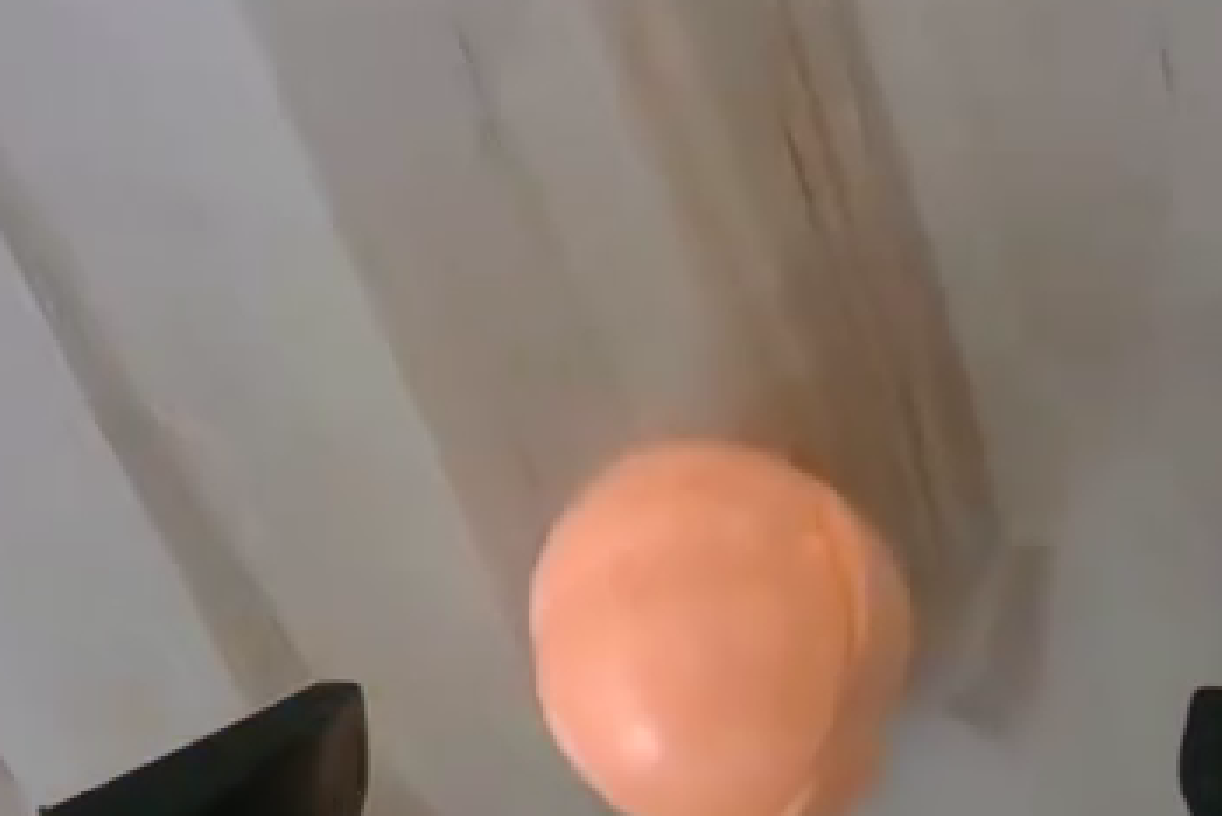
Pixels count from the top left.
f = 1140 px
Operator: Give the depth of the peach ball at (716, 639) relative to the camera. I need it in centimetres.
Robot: 15 centimetres
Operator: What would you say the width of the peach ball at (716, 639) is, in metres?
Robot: 0.06 metres
